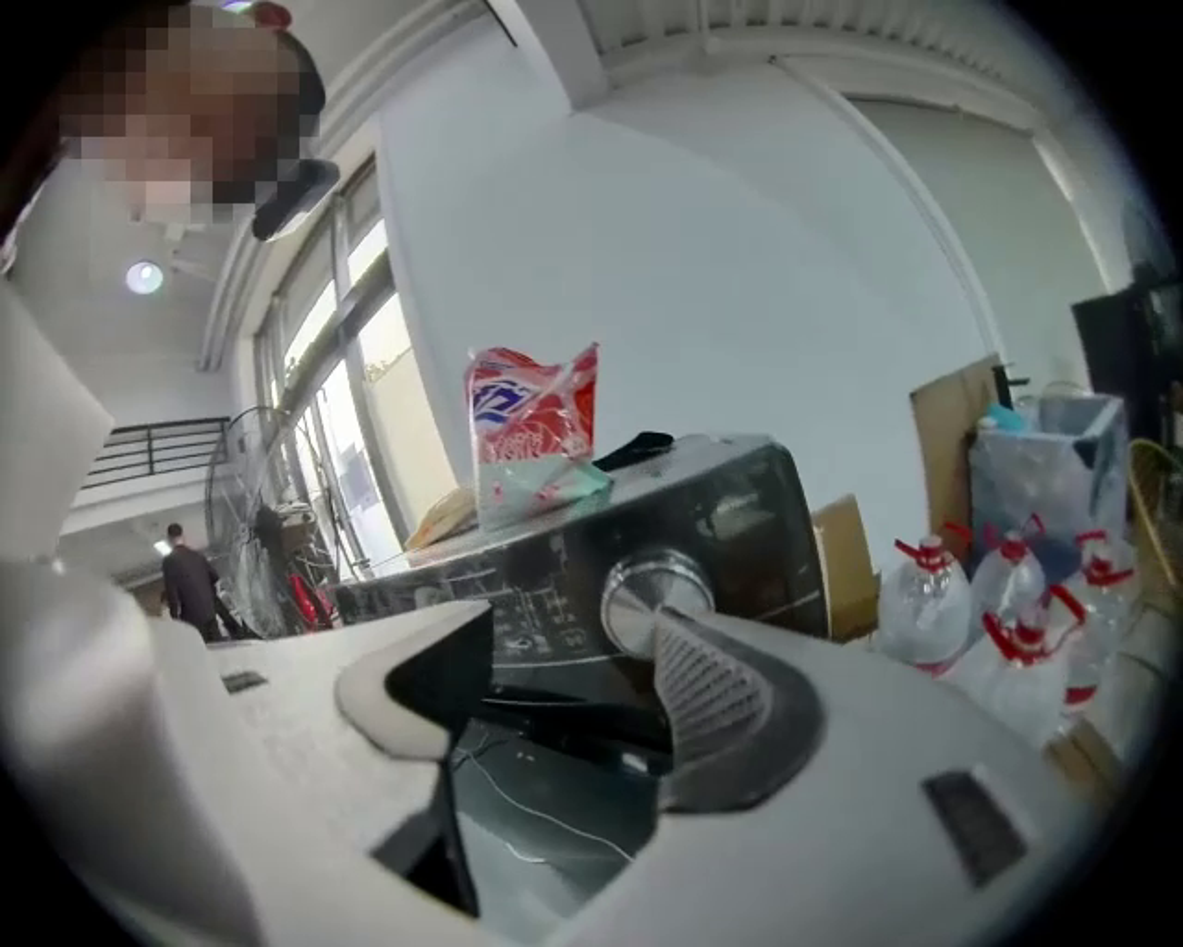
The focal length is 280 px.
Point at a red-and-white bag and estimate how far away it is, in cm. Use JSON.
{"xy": [535, 428], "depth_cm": 28.2}
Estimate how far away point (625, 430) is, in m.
0.915
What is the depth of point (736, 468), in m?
0.151
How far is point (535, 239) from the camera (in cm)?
88.2
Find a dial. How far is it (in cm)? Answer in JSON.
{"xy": [657, 598], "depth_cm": 15.2}
